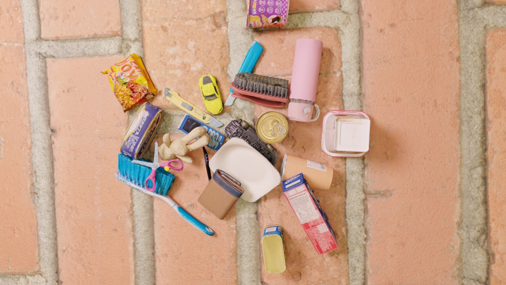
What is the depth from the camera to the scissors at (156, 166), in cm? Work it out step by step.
Edges: (145, 188), (181, 160)
True span parallel to the image plane: about 11.4 cm
Span in pixels = sqrt((181 - 145)^2 + (188 - 160)^2) = 46 px
Focal length: about 360 px
Distance from the camera = focal length * true span / span in pixels = 360 * 11.4 / 46 = 89.2 cm
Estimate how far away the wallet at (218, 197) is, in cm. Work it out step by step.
Edges: (232, 177), (208, 210)
True span parallel to the image plane: about 10.6 cm
Span in pixels = sqrt((232 - 208)^2 + (210 - 177)^2) = 41 px
Distance from the camera = focal length * true span / span in pixels = 360 * 10.6 / 41 = 93.1 cm
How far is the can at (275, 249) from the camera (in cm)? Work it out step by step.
Edges: (271, 225), (276, 273)
True span parallel to the image plane: about 12.1 cm
Span in pixels = sqrt((276 - 271)^2 + (273 - 225)^2) = 48 px
Distance from the camera = focal length * true span / span in pixels = 360 * 12.1 / 48 = 90.8 cm
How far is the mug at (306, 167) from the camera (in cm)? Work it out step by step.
Edges: (281, 166), (332, 180)
True span parallel to the image plane: about 13.1 cm
Span in pixels = sqrt((332 - 281)^2 + (180 - 166)^2) = 53 px
Distance from the camera = focal length * true span / span in pixels = 360 * 13.1 / 53 = 89.0 cm
